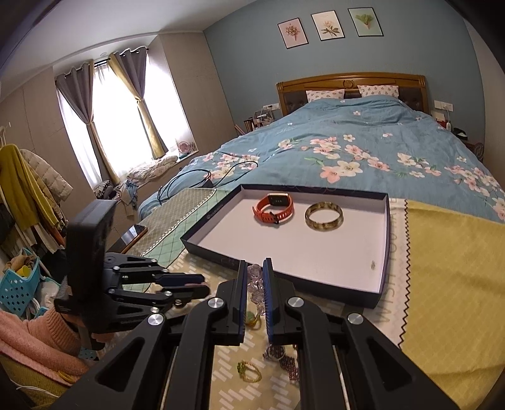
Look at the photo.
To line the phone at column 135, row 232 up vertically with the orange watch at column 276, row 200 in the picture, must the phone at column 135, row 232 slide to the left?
no
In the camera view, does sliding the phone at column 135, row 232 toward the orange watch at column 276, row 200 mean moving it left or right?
right
